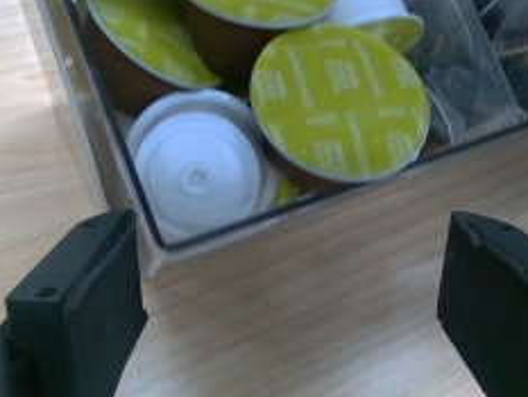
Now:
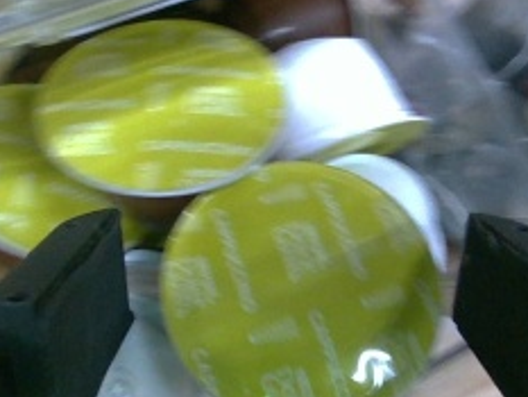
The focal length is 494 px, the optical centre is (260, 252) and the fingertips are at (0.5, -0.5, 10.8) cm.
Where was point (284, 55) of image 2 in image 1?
out of view
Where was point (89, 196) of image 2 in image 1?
[185, 46]
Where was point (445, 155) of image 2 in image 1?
[432, 70]
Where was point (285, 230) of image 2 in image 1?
[333, 63]
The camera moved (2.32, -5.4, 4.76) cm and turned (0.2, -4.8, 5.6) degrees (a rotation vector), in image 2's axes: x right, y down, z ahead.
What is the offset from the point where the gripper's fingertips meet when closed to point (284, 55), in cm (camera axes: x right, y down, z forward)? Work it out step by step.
In image 1: out of view, so can't triangulate
Depth ~ 12.5 cm
Right of the camera = (x - centre x) * depth / focal length = (284 - 260) * 12.5 / 494 = 0.6 cm
Down from the camera = (y - centre y) * depth / focal length = (55 - 252) * 12.5 / 494 = -5.0 cm
Offset = (right, down, depth) - fingertips = (0.6, -5.0, 12.5) - (0.5, -0.5, 10.8) = (0.1, -4.5, 1.7) cm
Between the fingers? no
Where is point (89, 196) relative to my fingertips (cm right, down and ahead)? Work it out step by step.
In image 1: (185, 46)
Lens distortion: small
With the camera's turn undone = (185, 46) rotated by (-0.2, 4.8, -5.6) degrees = (208, 56)
Disparity in y = 56 - 196 = -140 px
Pixels from centre = 56 - 252 = -196 px
Depth = (focal length * move down - pixels from centre * move ahead) / disparity = (494 * (-5.4) - (-196) * 4.76) / (-140) = (-2667.6 - (-932.96)) / (-140) = -1734.64 / (-140) = 12.4 cm
Right of the camera = (x - centre x) * depth / focal length = (89 - 260) * 12.4 / 494 = -4.3 cm
Down from the camera = (y - centre y) * depth / focal length = (196 - 252) * 12.4 / 494 = -1.4 cm
Offset = (right, down, depth) - fingertips = (-4.3, -1.4, 12.4) - (0.5, -0.5, 10.8) = (-4.8, -0.9, 1.6) cm
Between the fingers? no
